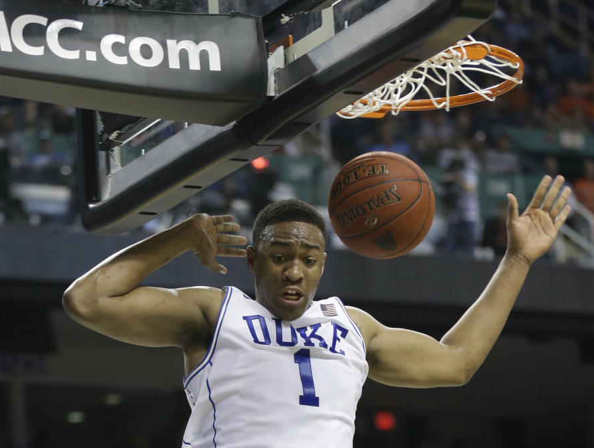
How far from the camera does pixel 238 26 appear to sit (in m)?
4.86

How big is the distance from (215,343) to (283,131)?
68 cm

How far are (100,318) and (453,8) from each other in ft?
4.83

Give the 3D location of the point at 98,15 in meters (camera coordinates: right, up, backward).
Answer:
(-0.46, 0.48, -4.63)

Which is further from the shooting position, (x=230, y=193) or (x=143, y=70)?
(x=230, y=193)

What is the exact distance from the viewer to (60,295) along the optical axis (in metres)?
15.7

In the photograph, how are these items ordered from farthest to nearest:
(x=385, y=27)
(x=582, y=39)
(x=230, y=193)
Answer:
1. (x=582, y=39)
2. (x=230, y=193)
3. (x=385, y=27)

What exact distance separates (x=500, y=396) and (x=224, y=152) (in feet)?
67.6

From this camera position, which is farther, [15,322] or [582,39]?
[582,39]

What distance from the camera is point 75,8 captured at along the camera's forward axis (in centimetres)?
460

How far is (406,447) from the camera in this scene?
81.8 feet

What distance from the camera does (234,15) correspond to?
16.1ft

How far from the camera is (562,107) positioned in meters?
22.3

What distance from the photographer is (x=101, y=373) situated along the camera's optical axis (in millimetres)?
22268

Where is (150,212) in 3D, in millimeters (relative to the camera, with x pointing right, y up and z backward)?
(-420, 33, -5743)

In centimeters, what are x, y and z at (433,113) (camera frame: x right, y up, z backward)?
(131, 106, -1936)

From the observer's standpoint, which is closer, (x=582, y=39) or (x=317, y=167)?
(x=317, y=167)

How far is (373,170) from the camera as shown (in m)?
6.19

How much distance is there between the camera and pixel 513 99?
22.2 meters

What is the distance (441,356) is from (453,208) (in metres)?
10.6

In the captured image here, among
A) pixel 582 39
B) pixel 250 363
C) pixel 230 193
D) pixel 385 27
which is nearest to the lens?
pixel 385 27

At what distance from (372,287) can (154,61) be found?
1188cm

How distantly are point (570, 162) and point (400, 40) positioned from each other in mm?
15400
